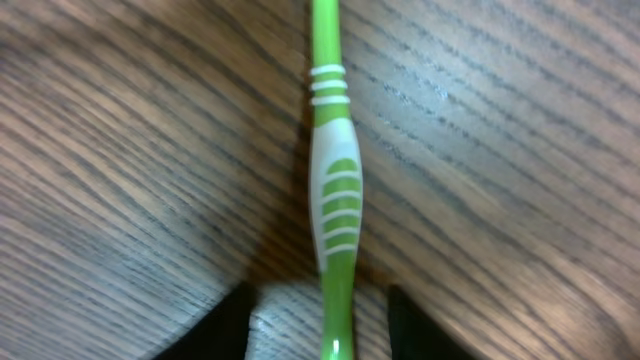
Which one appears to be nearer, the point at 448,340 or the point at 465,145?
the point at 448,340

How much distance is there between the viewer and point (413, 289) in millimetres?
99

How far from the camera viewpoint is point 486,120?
8.8 cm

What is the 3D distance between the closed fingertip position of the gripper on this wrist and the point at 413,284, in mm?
30

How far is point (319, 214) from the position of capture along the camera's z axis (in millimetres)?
83

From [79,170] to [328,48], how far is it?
74 millimetres

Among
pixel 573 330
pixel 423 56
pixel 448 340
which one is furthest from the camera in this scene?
pixel 573 330

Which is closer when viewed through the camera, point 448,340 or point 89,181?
point 448,340

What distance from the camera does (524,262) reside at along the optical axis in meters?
0.098

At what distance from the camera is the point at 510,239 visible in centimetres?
9.6

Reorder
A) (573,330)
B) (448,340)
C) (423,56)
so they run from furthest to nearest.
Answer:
1. (573,330)
2. (423,56)
3. (448,340)

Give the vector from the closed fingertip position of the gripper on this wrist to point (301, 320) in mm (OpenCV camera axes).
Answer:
(-5, 9, 5)

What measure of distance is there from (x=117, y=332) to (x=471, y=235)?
11.2 centimetres

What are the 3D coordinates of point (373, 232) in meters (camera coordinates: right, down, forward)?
(0.015, 0.015, 0.094)

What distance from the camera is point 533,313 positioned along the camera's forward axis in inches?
4.04

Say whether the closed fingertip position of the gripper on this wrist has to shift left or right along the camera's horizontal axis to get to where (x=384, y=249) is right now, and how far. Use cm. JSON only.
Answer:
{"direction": "right", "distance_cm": 2.0}

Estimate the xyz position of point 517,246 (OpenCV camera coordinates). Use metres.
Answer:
(0.059, 0.020, 0.097)

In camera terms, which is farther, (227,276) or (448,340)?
(227,276)

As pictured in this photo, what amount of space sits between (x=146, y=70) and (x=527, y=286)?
126mm

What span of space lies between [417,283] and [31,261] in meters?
0.113

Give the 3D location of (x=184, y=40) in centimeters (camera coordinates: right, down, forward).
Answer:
(-3.4, -3.5, 8.0)

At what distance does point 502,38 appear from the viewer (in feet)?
0.271

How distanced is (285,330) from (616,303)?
0.106m

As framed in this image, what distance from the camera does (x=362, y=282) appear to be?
0.098 m

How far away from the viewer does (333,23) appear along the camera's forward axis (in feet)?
0.258

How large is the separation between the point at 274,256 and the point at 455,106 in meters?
0.065
